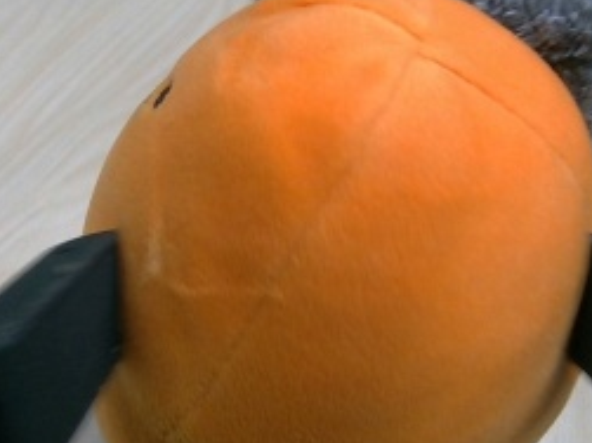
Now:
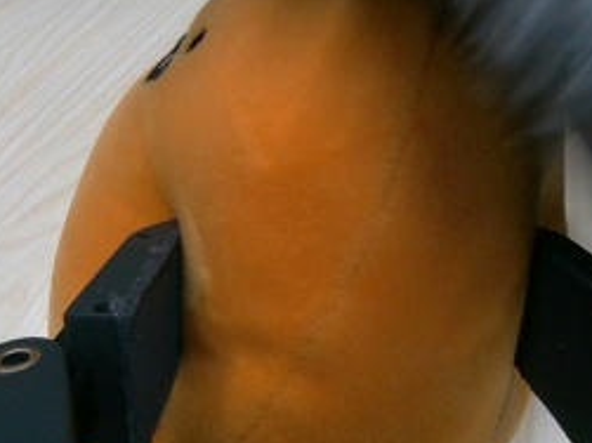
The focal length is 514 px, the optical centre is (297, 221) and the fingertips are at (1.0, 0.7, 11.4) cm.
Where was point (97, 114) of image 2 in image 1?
[134, 80]
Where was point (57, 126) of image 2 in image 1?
[95, 89]
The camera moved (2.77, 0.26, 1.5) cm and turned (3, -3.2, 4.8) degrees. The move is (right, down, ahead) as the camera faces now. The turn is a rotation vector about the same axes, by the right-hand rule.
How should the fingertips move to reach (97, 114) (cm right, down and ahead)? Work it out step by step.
Match in image 1: (134, 80)
Lens distortion: small
Corrected for the turn = (134, 80) rotated by (-3, 3.2, -4.8) degrees = (157, 123)
Disparity in x = 157 - 97 = 60 px
Pixels from centre = 157 - 297 = -140 px
Depth = (focal length × move right - pixels from centre × move ahead) / disparity = (514 × 2.77 - (-140) × 1.5) / 60 = (1423.78 - (-210)) / 60 = 1633.78 / 60 = 27.2 cm
Right of the camera = (x - centre x) × depth / focal length = (97 - 297) × 27.2 / 514 = -10.6 cm
Down from the camera = (y - centre y) × depth / focal length = (114 - 221) × 27.2 / 514 = -5.7 cm
Offset = (right, down, depth) - fingertips = (-10.6, -5.7, 27.2) - (1.0, 0.7, 11.4) = (-11.6, -6.4, 15.8) cm
Is that point where the fingertips would close? no
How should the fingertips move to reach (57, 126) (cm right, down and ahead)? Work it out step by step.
Match in image 1: (95, 89)
Lens distortion: small
Corrected for the turn = (95, 89) rotated by (-3, 3.2, -4.8) degrees = (121, 135)
Disparity in x = 121 - 57 = 64 px
Pixels from centre = 121 - 297 = -176 px
Depth = (focal length × move right - pixels from centre × move ahead) / disparity = (514 × 2.77 - (-176) × 1.5) / 64 = (1423.78 - (-264)) / 64 = 1687.78 / 64 = 26.4 cm
Right of the camera = (x - centre x) × depth / focal length = (57 - 297) × 26.4 / 514 = -12.3 cm
Down from the camera = (y - centre y) × depth / focal length = (126 - 221) × 26.4 / 514 = -4.9 cm
Offset = (right, down, depth) - fingertips = (-12.3, -4.9, 26.4) - (1.0, 0.7, 11.4) = (-13.3, -5.6, 15.0) cm
Is that point where the fingertips would close? no
